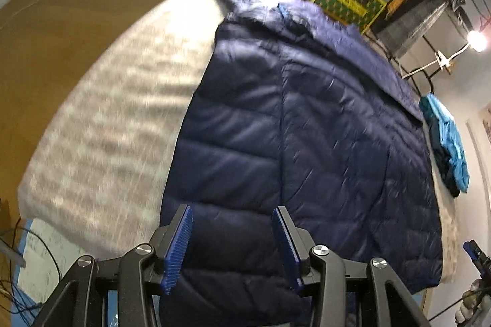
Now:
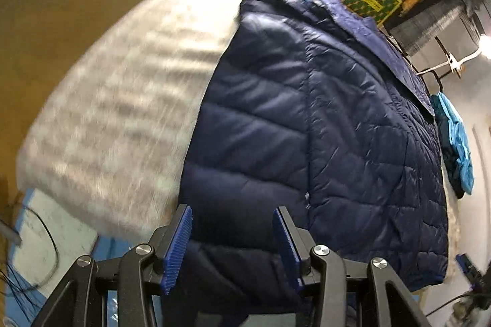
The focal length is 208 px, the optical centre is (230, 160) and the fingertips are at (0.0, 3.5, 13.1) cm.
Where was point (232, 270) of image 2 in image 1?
[210, 292]
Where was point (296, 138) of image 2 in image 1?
[268, 166]
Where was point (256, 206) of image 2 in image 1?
[228, 233]
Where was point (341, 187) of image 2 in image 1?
[315, 208]
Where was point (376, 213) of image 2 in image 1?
[354, 230]
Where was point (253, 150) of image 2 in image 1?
[225, 181]
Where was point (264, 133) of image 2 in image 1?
[236, 165]
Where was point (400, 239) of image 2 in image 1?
[380, 253]
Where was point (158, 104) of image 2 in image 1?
[139, 142]
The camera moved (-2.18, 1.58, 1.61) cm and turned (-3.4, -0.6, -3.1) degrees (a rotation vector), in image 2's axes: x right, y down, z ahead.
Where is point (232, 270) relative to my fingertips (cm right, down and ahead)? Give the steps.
Same point in image 1: (210, 292)
Lens distortion: too large to triangulate
Depth ≈ 12.6 cm
Right of the camera ≈ 0.1 cm
Down from the camera ≈ 7.5 cm
From the fingertips = (right, down, depth) - fingertips = (0.1, 7.5, 12.6) - (0.0, 3.5, 13.1) = (0.1, 4.0, -0.5) cm
Between the fingers? no
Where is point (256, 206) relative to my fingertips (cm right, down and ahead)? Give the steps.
Same point in image 1: (228, 233)
Lens distortion: small
With the camera's turn undone = (228, 233) rotated by (3.4, 0.6, 3.1) degrees = (227, 219)
Parallax in x = 227 - 256 = -29 px
Pixels from centre = 227 - 230 = -3 px
Depth = (focal length * move right - pixels from centre * move ahead) / parallax = (208 * (-2.18) - (-3) * 1.61) / (-29) = (-453.44 - (-4.83)) / (-29) = -448.61 / (-29) = 15.5 cm
Right of the camera = (x - centre x) * depth / focal length = (256 - 230) * 15.5 / 208 = 1.9 cm
Down from the camera = (y - centre y) * depth / focal length = (206 - 160) * 15.5 / 208 = 3.4 cm
From the fingertips = (right, down, depth) - fingertips = (1.9, 3.4, 15.5) - (0.0, 3.5, 13.1) = (1.9, -0.1, 2.4) cm
Between the fingers? no
